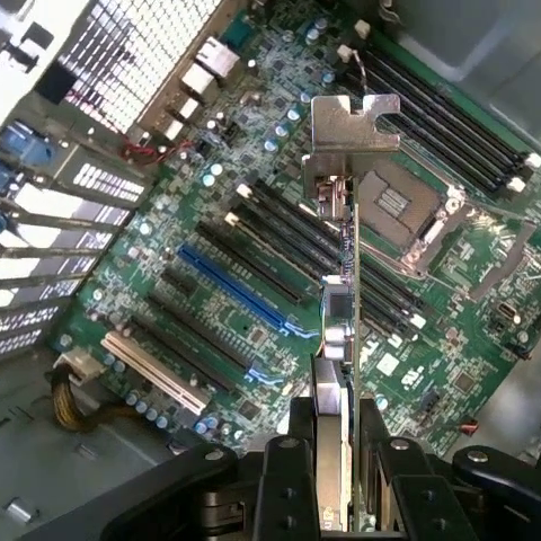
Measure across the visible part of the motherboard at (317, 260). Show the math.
True span: about 28.9 cm
Opposite edges: (162, 162), (504, 378)
Span in pixels = sqrt((504 - 162)^2 + (378 - 162)^2) = 404 px
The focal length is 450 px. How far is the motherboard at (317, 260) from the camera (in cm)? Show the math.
Distance = focal length * true span / span in pixels = 450 * 28.9 / 404 = 32.2 cm
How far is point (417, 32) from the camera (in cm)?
29.1
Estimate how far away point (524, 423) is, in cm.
33.2
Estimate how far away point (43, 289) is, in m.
0.272
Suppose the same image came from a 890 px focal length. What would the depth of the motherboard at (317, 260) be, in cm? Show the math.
Distance = focal length * true span / span in pixels = 890 * 28.9 / 404 = 63.7 cm
